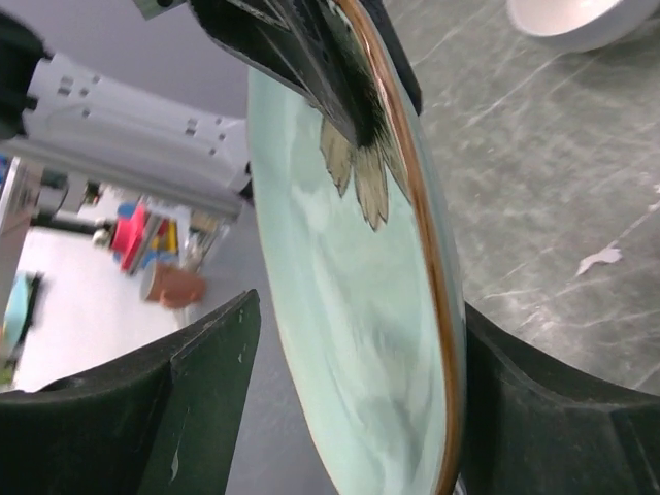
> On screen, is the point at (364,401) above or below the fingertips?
The point at (364,401) appears below the fingertips in the camera image.
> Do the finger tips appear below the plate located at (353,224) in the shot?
Yes.
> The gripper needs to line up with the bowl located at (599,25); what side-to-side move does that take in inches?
About 6.4 in to the right, I think.
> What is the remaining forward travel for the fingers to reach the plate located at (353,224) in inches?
0.9 in ahead.
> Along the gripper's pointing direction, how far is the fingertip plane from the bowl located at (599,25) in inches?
8.9 in.
